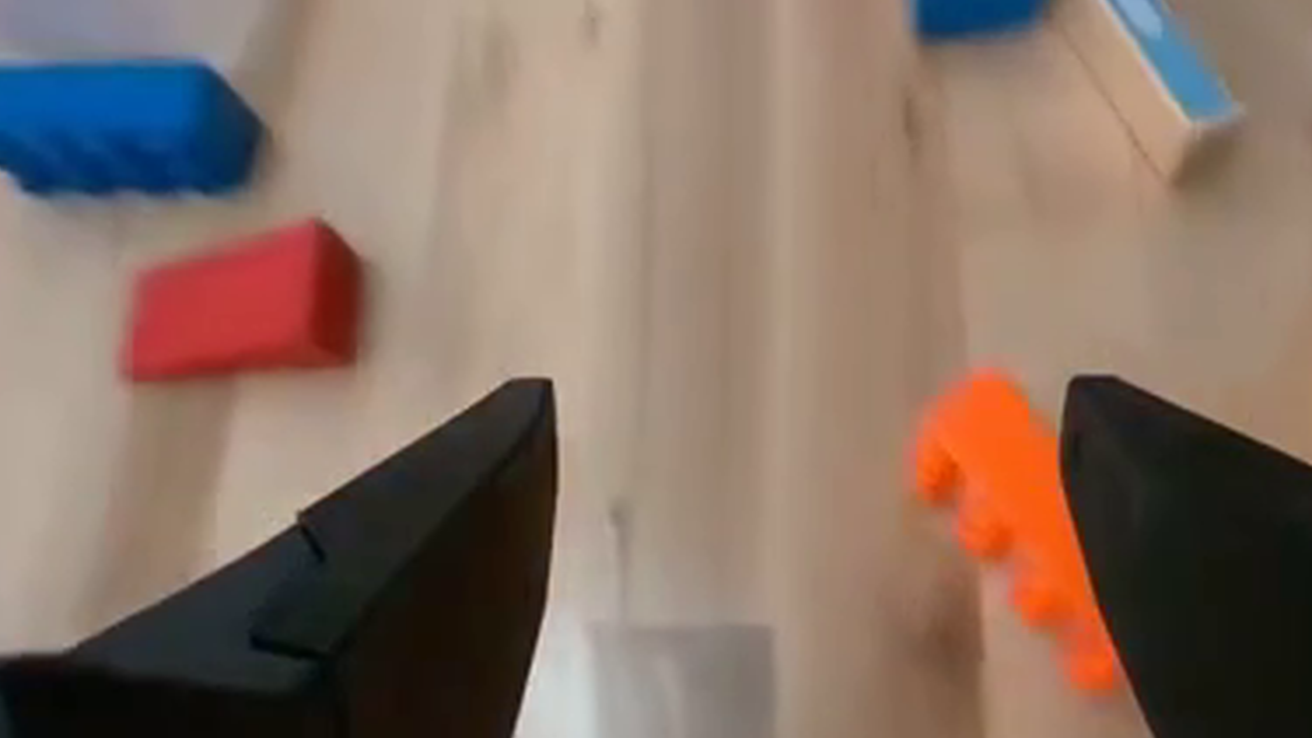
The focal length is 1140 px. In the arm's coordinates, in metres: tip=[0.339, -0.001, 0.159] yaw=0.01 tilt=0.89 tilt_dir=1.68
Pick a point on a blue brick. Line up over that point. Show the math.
Blue brick: at (106, 124)
Spot straight below the gripper: (844, 691)
Offset right in the picture ≈ -0.170 m
Offset up in the picture ≈ 0.125 m
Picture right, in the arm's axes = (cos(yaw), sin(yaw)) = (cos(0.01), sin(0.01)) = (1.000, 0.010)
Picture up, in the arm's axes = (-sin(yaw), cos(yaw)) = (-0.010, 1.000)
Move = offset right × picture right + offset up × picture up = -0.170 × (1.000, 0.010) + 0.125 × (-0.010, 1.000) = (-0.171, 0.123) m
Goal = tip + move = (0.339, -0.001) + (-0.171, 0.123) = (0.168, 0.122) m
Length of the move = √((-0.171)² + 0.123²) = 0.211 m
Lined up before the move (within 0.02 m)? 0.211 ≥ 0.02, so no
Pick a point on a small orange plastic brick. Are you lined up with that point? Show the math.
Small orange plastic brick: at (1016, 505)
Spot straight below the gripper: (844, 691)
Offset right in the picture ≈ 0.035 m
Offset up in the picture ≈ 0.029 m
Picture right, in the arm's axes = (cos(yaw), sin(yaw)) = (cos(0.01), sin(0.01)) = (1.000, 0.010)
Picture up, in the arm's axes = (-sin(yaw), cos(yaw)) = (-0.010, 1.000)
Move = offset right × picture right + offset up × picture up = 0.035 × (1.000, 0.010) + 0.029 × (-0.010, 1.000) = (0.035, 0.029) m
Goal = tip + move = (0.339, -0.001) + (0.035, 0.029) = (0.374, 0.028) m
Length of the move = √(0.035² + 0.029²) = 0.045 m
Lined up (within 0.02 m)? 0.045 ≥ 0.02, so no
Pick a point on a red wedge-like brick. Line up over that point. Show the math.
Red wedge-like brick: at (239, 299)
Spot straight below the gripper: (844, 691)
Offset right in the picture ≈ -0.136 m
Offset up in the picture ≈ 0.085 m
Picture right, in the arm's axes = (cos(yaw), sin(yaw)) = (cos(0.01), sin(0.01)) = (1.000, 0.010)
Picture up, in the arm's axes = (-sin(yaw), cos(yaw)) = (-0.010, 1.000)
Move = offset right × picture right + offset up × picture up = -0.136 × (1.000, 0.010) + 0.085 × (-0.010, 1.000) = (-0.137, 0.084) m
Goal = tip + move = (0.339, -0.001) + (-0.137, 0.084) = (0.202, 0.083) m
Length of the move = √((-0.137)² + 0.084²) = 0.161 m
Lined up before the move (within 0.02 m)? 0.161 ≥ 0.02, so no
